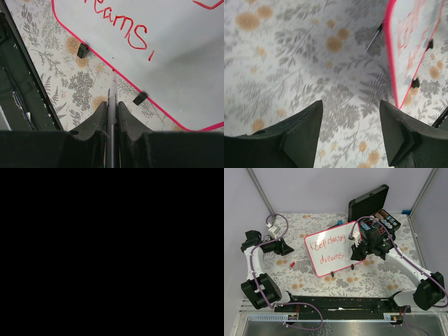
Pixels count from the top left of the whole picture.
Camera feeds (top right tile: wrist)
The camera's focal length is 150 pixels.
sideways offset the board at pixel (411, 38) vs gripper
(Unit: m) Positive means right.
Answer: 0.101
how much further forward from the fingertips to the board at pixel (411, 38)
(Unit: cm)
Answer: 14.4
